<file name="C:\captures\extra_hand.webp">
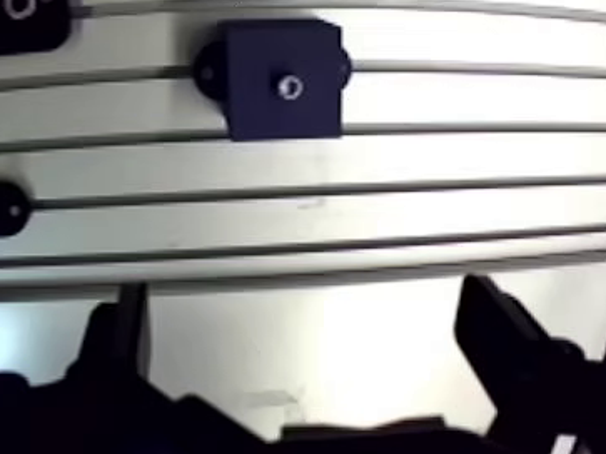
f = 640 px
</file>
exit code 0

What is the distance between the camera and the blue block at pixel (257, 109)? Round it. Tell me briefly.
The camera is 41cm from the blue block at pixel (257, 109).
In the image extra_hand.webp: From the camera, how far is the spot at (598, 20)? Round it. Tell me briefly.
It's roughly 51cm from the lens.
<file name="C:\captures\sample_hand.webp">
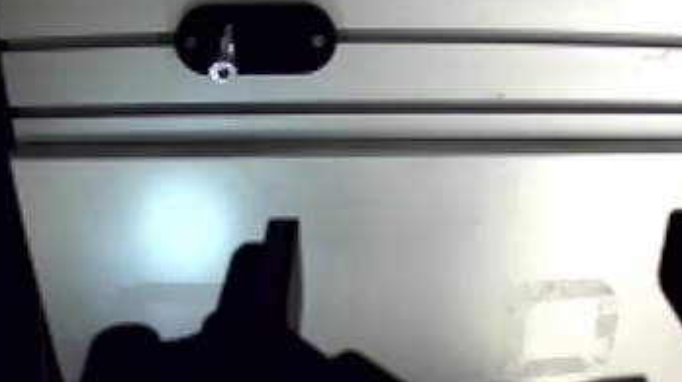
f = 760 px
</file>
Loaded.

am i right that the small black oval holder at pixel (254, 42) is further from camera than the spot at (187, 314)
no
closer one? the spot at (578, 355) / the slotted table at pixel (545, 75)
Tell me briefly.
The nearer one is the slotted table at pixel (545, 75).
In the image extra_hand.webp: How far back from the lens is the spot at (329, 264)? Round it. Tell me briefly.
Estimated at 55cm.
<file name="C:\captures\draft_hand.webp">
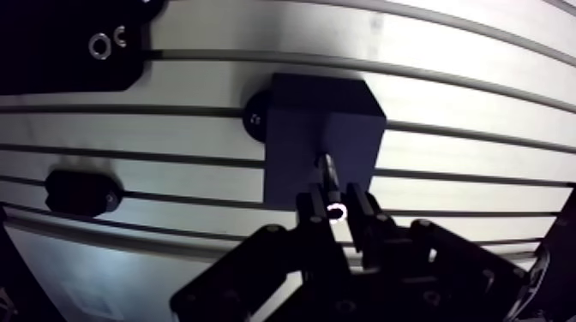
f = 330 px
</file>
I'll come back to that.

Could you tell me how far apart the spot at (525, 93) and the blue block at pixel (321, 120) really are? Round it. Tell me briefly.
~23cm
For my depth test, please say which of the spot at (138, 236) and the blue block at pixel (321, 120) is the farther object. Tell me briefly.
My answer is the spot at (138, 236).
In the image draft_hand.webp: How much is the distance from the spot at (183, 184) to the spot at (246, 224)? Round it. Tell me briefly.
Just about 8cm.
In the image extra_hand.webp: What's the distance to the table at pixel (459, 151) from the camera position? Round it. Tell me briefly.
Its depth is about 53cm.
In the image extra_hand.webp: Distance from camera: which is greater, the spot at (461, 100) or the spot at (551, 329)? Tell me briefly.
The spot at (551, 329) sits farther back.
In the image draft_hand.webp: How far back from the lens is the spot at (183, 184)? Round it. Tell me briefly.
Maybe 32cm.
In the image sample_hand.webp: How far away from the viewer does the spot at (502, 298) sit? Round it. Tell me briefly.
I'd say 57cm.
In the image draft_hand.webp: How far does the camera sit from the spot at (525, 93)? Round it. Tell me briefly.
It's 25cm away.
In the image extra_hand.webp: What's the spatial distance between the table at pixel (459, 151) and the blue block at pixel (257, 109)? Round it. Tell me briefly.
20cm
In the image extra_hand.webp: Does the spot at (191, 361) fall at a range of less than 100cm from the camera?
yes
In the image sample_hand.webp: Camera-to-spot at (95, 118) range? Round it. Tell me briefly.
The camera is 51cm from the spot at (95, 118).
